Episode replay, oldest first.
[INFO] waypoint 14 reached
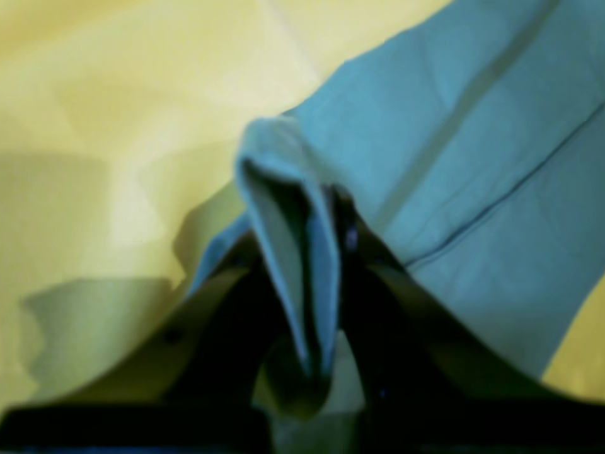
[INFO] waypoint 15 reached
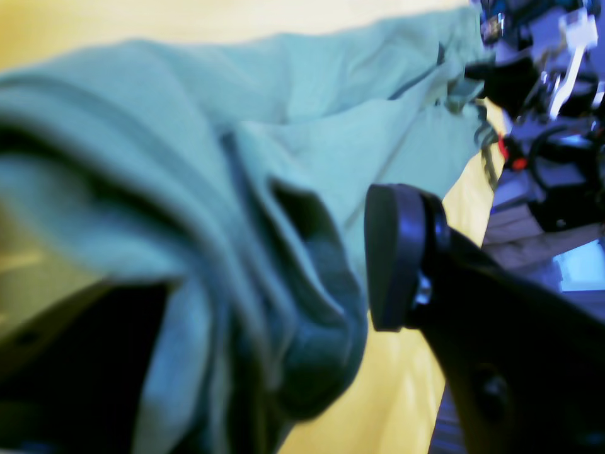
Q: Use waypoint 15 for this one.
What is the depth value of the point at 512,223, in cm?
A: Roughly 120.4 centimeters from the viewpoint.
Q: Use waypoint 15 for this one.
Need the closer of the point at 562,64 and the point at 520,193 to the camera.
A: The point at 562,64 is closer to the camera.
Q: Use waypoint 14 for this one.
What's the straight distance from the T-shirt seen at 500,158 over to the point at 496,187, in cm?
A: Straight line: 1.9 centimeters.
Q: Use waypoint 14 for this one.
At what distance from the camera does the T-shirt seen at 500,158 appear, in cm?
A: That's 20.5 centimeters.
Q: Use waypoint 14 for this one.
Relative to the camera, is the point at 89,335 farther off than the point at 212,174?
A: No.
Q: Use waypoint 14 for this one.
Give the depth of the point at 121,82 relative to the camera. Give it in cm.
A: Its depth is about 13.1 centimeters.
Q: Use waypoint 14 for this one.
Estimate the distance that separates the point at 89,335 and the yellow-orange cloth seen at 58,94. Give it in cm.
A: Just about 8.5 centimeters.
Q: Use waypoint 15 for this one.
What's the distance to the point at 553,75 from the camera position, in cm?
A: 41.1 centimeters from the camera.
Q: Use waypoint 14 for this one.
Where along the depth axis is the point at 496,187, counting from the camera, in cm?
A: About 20.1 centimeters from the camera.
